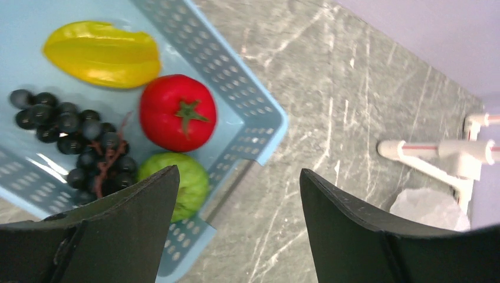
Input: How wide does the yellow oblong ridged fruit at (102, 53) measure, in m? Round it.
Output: 0.06 m
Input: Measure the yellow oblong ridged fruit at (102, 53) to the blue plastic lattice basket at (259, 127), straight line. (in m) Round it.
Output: 0.18 m
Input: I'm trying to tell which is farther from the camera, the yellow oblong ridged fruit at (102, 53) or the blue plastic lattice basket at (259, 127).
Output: the blue plastic lattice basket
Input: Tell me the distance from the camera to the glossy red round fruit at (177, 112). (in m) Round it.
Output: 0.24 m
